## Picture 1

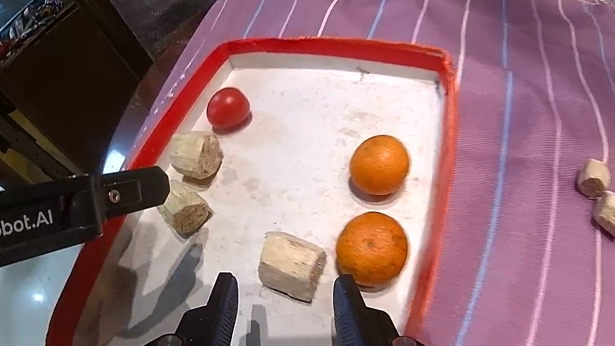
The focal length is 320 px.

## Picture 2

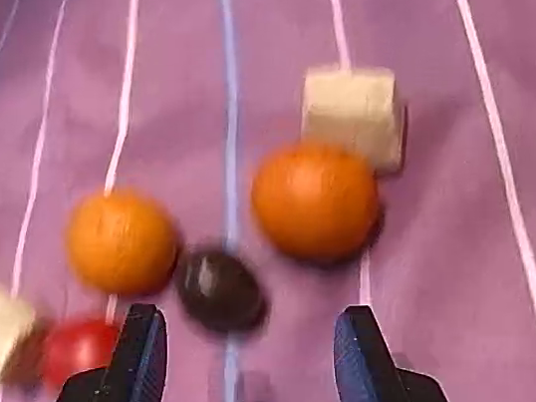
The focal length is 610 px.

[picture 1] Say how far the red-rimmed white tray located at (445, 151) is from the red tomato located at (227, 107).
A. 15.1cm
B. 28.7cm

A

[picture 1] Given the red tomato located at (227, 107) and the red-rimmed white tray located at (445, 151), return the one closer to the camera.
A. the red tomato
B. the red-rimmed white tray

B

